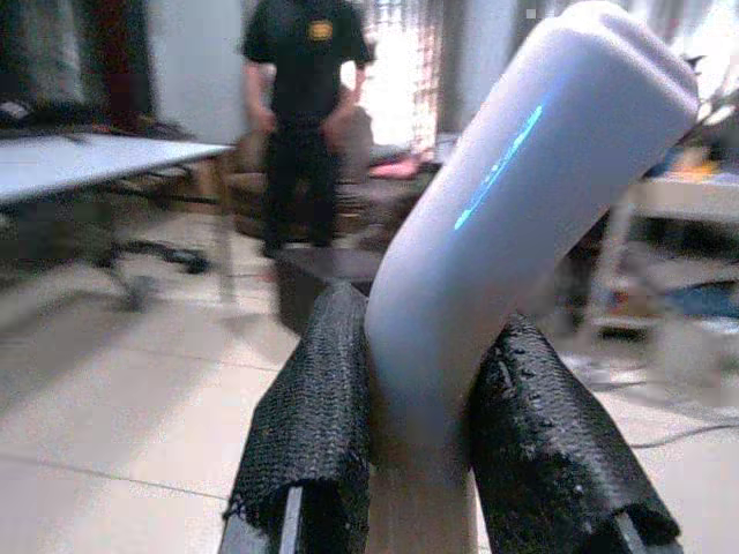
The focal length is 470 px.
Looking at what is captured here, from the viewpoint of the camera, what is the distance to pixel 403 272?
7.1cm

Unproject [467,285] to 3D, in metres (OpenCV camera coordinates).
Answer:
(0.014, 0.002, 0.066)

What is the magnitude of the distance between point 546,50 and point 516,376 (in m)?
0.05

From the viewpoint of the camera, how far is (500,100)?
0.07 meters

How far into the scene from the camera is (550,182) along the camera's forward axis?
64mm

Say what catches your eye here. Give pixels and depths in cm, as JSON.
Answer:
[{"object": "dustpan handle", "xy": [508, 207], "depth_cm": 6.4}]

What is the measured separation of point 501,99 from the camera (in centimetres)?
6.8

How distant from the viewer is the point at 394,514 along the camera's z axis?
3.22 inches

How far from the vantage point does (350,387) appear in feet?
0.21

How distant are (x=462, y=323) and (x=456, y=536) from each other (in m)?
0.04

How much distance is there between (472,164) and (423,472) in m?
0.05

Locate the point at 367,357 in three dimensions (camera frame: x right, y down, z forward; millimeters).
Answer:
(0, 14, 75)

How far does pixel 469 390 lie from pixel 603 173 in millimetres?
37

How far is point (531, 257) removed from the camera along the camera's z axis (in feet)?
0.22

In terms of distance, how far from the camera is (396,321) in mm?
70
